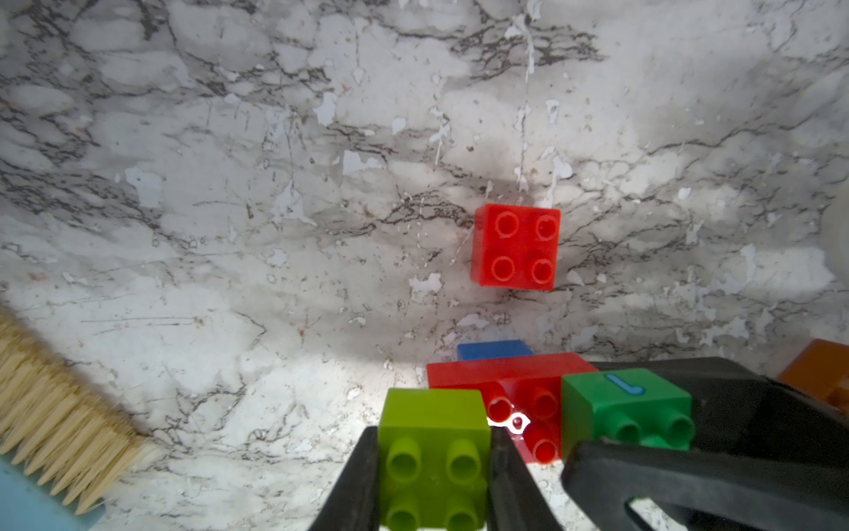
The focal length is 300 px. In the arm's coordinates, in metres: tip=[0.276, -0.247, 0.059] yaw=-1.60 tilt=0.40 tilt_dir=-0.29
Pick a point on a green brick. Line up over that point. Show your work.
Green brick: at (626, 406)
Spot straight below the gripper: (428, 439)
Gap right in the picture ≈ 0.057 m
Gap up in the picture ≈ 0.014 m
Picture right, in the arm's axes = (cos(yaw), sin(yaw)) = (cos(-1.60), sin(-1.60)) = (-0.029, -1.000)
Picture up, in the arm's axes = (-sin(yaw), cos(yaw)) = (1.000, -0.029)
Move = gap right * picture right + gap up * picture up = 0.057 * (-0.029, -1.000) + 0.014 * (1.000, -0.029) = (0.012, -0.057) m
New position = tip + move = (0.276, -0.247) + (0.012, -0.057) = (0.288, -0.304) m
Length of the move = sqrt(0.012^2 + (-0.057)^2) = 0.058 m
Lined up already (within 0.02 m)? 0.058 >= 0.02, so no
